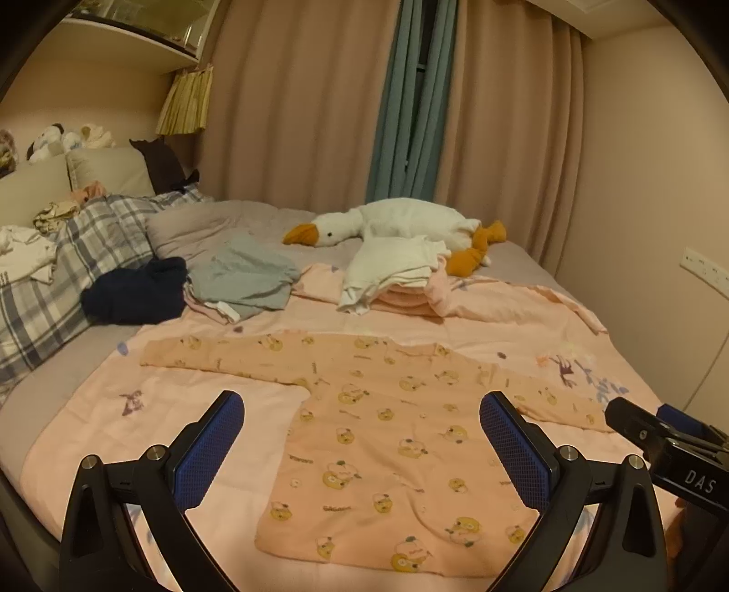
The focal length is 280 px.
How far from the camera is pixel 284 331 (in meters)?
0.570

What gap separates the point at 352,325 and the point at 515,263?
869 millimetres

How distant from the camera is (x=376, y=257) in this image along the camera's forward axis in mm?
722

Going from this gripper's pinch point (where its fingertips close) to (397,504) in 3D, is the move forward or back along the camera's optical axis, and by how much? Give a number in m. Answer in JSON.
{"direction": "forward", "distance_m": 0.142}

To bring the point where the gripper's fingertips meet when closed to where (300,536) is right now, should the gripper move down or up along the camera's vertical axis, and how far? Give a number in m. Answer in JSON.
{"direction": "down", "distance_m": 0.213}

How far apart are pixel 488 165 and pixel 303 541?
162.5 cm

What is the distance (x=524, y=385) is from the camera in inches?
19.38

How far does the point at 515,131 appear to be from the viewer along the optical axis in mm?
1137

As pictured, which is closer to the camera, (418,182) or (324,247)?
(324,247)

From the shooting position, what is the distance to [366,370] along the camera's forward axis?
19.81 inches

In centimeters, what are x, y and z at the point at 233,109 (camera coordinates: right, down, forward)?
(-77.2, -114.7, 115.7)

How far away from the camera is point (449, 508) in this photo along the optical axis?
27.0cm

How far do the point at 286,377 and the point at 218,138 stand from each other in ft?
5.086

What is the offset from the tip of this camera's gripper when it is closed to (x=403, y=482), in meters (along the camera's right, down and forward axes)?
(0.047, 0.190, 0.172)

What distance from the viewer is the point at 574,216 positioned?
121.1 cm

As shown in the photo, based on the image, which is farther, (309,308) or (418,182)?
(418,182)

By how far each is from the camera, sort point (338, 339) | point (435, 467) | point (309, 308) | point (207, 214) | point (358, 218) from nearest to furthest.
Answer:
point (435, 467) → point (338, 339) → point (309, 308) → point (207, 214) → point (358, 218)

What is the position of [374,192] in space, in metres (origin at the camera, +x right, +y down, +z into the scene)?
(0.043, -0.609, 1.377)

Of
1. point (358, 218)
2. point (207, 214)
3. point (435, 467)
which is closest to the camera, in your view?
point (435, 467)

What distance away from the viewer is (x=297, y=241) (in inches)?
37.11

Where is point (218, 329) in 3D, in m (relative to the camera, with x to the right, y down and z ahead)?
(-0.324, 0.046, 0.543)

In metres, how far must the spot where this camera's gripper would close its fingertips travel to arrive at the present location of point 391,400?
0.332

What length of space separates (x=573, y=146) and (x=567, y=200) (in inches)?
13.58

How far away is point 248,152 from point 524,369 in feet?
5.371

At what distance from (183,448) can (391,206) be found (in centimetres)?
108.2

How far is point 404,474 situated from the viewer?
0.314 m

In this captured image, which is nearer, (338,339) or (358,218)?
(338,339)
